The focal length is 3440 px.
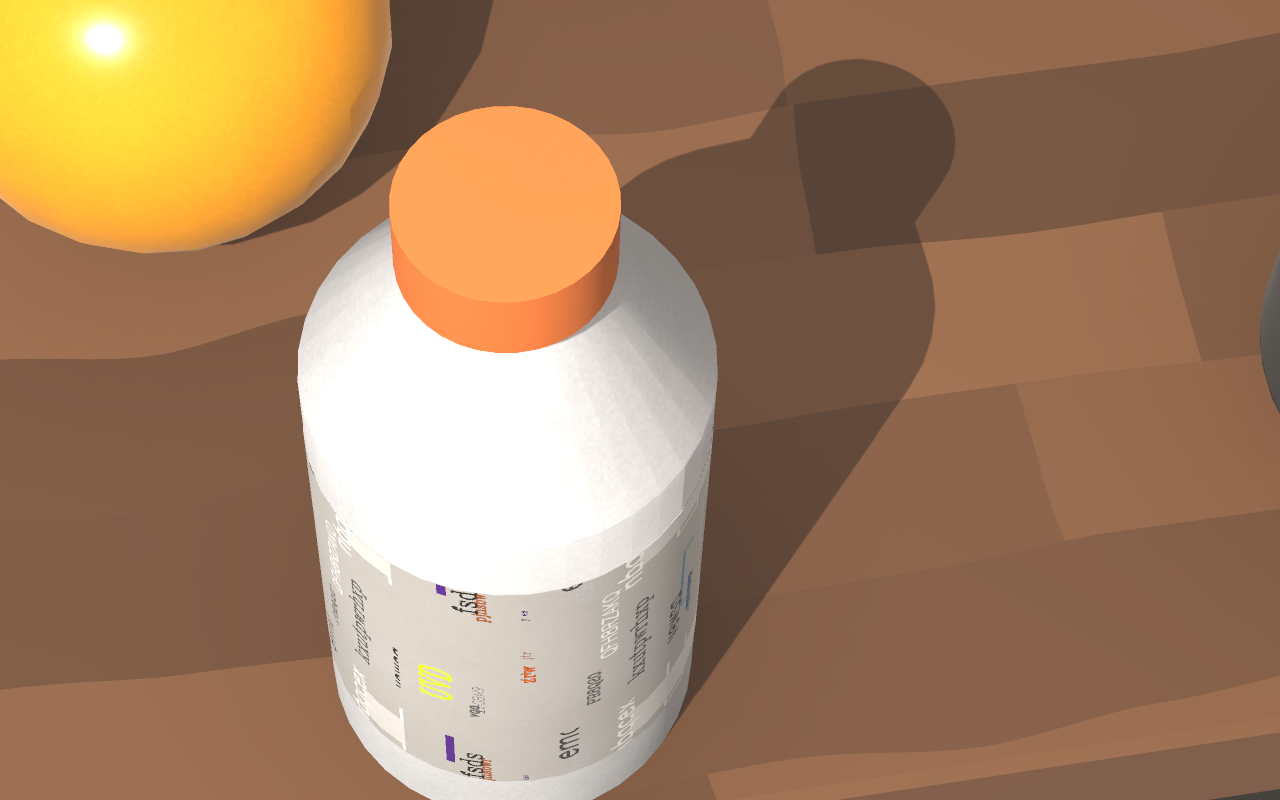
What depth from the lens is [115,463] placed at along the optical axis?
580 millimetres

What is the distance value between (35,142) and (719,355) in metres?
0.12

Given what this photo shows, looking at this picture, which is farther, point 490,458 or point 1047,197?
point 1047,197

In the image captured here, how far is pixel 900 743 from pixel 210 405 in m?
0.13

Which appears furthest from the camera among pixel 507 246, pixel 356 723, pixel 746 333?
pixel 746 333

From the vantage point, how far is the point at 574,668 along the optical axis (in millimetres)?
504

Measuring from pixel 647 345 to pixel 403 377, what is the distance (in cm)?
3.3

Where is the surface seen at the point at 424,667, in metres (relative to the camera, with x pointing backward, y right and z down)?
(-0.506, -0.032, 0.039)

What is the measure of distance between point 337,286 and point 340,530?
0.116 feet

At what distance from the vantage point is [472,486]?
46.2 cm

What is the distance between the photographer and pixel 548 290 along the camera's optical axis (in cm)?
43.8

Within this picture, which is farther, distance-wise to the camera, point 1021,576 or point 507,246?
point 1021,576

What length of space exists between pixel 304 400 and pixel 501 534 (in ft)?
0.12

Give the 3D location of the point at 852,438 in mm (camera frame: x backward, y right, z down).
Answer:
(-585, 36, 7)

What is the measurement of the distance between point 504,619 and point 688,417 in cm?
4.0

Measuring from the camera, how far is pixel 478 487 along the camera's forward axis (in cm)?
46.2

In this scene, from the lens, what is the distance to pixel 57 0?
21.33 inches

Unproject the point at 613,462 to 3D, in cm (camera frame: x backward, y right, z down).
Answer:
(-46.5, -0.4, 0.8)

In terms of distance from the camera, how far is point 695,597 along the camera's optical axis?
0.53 m

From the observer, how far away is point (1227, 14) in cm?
63.0

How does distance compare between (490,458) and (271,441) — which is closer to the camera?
(490,458)

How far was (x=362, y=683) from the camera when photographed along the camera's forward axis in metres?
0.53

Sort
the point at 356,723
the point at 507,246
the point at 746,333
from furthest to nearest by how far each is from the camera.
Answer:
the point at 746,333 → the point at 356,723 → the point at 507,246
